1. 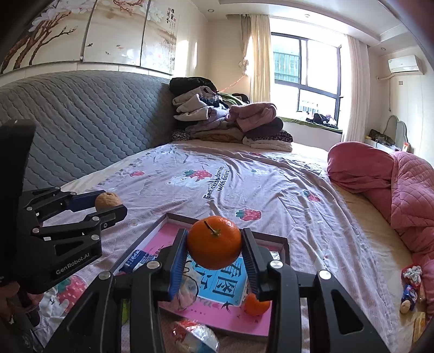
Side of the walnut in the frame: left.
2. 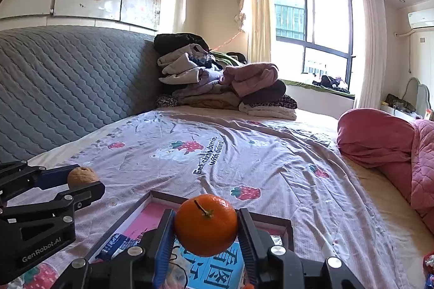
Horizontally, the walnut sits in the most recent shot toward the left.
